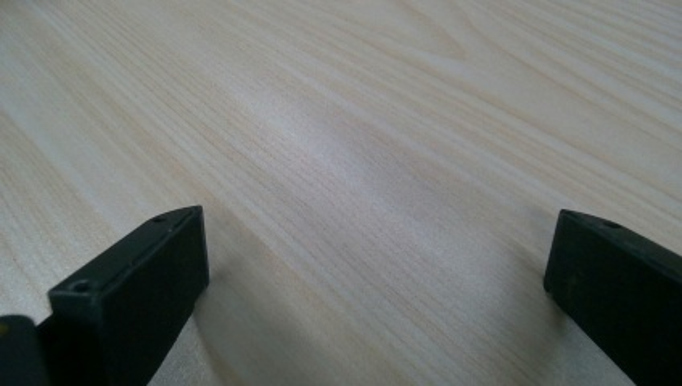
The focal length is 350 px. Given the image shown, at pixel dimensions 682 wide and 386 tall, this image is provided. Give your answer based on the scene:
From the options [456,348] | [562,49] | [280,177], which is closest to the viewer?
[456,348]

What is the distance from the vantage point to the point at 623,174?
0.113m

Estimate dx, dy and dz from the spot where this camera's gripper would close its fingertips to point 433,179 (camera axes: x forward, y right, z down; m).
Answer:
(0.000, 0.021, -0.013)

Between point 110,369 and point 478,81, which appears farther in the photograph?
point 478,81

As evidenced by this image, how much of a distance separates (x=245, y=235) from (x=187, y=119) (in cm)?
5.0

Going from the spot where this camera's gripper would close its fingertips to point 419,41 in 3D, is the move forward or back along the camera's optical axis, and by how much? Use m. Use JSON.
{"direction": "forward", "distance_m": 0.028}

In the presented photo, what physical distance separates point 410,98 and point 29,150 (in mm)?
134

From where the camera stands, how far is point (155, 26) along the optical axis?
0.145 meters

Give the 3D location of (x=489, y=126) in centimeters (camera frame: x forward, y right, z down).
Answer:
(12.2, 5.2, -2.4)

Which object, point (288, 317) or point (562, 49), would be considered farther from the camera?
point (562, 49)

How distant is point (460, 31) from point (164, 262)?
5.45 inches

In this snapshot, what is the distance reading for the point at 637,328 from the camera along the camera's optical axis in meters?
0.066

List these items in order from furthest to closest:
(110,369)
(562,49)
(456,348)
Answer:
(562,49)
(456,348)
(110,369)

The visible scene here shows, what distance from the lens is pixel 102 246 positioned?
0.339ft

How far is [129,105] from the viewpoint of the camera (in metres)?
0.127

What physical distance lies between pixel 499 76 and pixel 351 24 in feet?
0.206

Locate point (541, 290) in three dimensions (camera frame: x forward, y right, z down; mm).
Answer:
(97, 56, 27)

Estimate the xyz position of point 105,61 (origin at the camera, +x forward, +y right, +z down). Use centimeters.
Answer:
(13.7, -9.2, -5.2)

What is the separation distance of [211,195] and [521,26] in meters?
0.140

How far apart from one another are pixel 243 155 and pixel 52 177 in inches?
2.48

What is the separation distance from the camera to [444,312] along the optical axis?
94mm

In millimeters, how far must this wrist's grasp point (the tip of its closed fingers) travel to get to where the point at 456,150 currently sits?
38

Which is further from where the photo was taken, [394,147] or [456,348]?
[394,147]

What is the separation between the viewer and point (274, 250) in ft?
0.337

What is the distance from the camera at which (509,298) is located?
0.314 ft

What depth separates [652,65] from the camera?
133 mm

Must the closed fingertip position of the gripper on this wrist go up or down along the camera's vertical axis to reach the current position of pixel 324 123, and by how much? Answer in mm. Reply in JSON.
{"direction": "up", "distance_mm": 33}
